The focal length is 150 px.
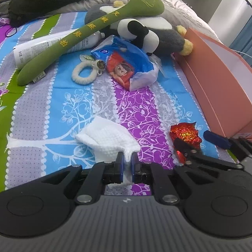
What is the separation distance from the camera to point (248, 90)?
40.6cm

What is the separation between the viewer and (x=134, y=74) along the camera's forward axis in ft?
0.908

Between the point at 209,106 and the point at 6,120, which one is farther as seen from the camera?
the point at 209,106

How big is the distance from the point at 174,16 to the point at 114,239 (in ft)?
2.515

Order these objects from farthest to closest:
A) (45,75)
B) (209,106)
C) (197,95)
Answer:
(197,95) > (209,106) > (45,75)

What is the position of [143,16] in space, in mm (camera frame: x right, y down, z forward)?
(46, -300, 313)

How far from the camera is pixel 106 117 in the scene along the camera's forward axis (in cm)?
24.1

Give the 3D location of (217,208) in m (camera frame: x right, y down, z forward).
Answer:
(0.040, 0.036, 0.047)

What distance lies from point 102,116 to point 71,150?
0.258 feet

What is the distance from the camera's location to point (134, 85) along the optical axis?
278mm

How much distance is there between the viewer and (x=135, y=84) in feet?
0.910

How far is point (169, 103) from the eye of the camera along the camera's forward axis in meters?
0.286

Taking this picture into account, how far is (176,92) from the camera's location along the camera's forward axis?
1.025 feet

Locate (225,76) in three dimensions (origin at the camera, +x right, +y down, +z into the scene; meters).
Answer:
(0.209, -0.104, 0.240)

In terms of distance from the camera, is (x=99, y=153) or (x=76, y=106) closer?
(x=99, y=153)

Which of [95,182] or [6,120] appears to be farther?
[6,120]

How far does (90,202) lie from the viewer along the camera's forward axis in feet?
0.189

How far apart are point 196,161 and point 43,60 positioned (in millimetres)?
310

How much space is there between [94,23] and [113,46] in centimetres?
7.3

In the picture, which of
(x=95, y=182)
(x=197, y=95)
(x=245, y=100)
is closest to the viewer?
(x=95, y=182)

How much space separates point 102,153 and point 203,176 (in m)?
0.117

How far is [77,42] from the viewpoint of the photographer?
0.259 m

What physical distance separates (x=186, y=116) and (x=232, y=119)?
98 millimetres
